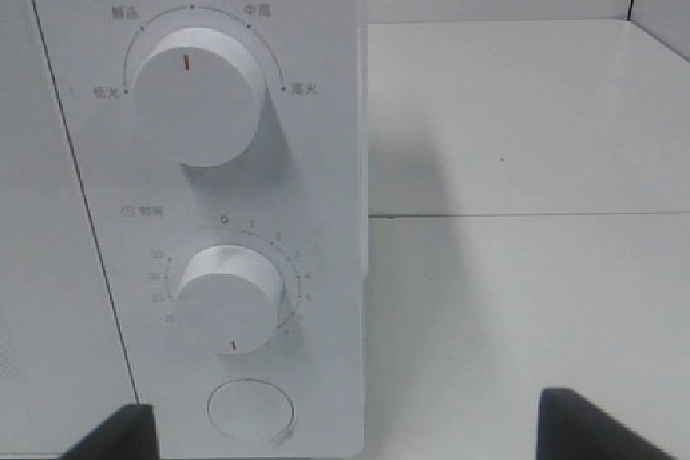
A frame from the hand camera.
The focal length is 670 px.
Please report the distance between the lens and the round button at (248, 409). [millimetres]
Somewhere near 277 mm.
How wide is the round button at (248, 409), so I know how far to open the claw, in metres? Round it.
About 0.04 m across.
